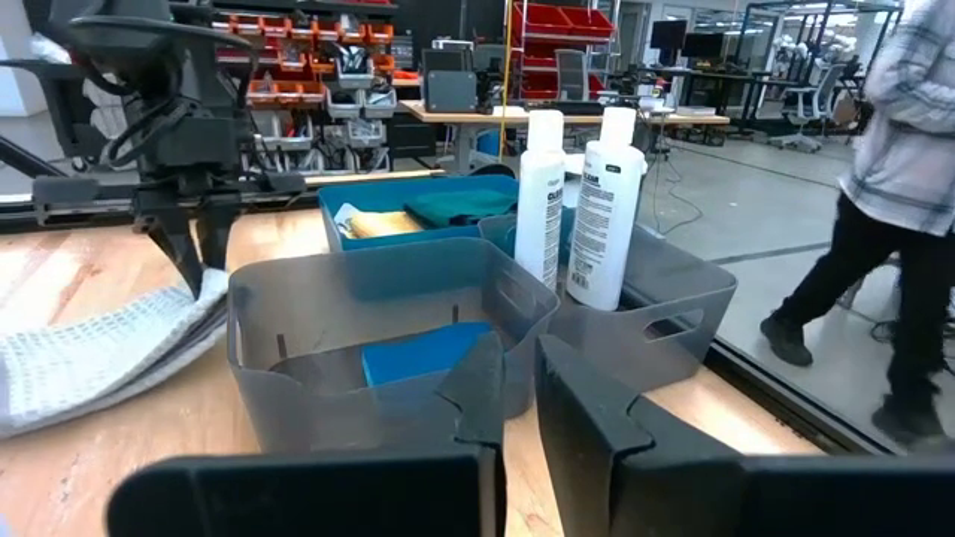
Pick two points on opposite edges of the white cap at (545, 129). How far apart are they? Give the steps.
Physical size ≈ 2.9 cm
Edge pixels: (545, 111), (545, 149)
Size in pixels = 149 - 111 = 38 px
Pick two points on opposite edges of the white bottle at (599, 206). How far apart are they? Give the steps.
Physical size ≈ 5.1 cm
Edge pixels: (577, 203), (635, 212)
Size in pixels = sqrt((635 - 577)^2 + (212 - 203)^2) = 59 px
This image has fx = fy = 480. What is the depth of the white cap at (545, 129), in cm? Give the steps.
Distance from the camera = focal length * physical size / size in pixels = 480 * 2.9 / 38 = 36.6 cm
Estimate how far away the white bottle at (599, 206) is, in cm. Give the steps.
Distance from the camera = focal length * physical size / size in pixels = 480 * 5.1 / 59 = 41.5 cm
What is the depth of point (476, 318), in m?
0.423
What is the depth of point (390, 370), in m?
0.338
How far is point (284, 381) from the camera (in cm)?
23.7
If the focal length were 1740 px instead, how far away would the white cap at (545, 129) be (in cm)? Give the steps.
Distance from the camera = focal length * physical size / size in pixels = 1740 * 2.9 / 38 = 132.8 cm
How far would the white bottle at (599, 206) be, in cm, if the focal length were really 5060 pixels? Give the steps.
Distance from the camera = focal length * physical size / size in pixels = 5060 * 5.1 / 59 = 437.4 cm
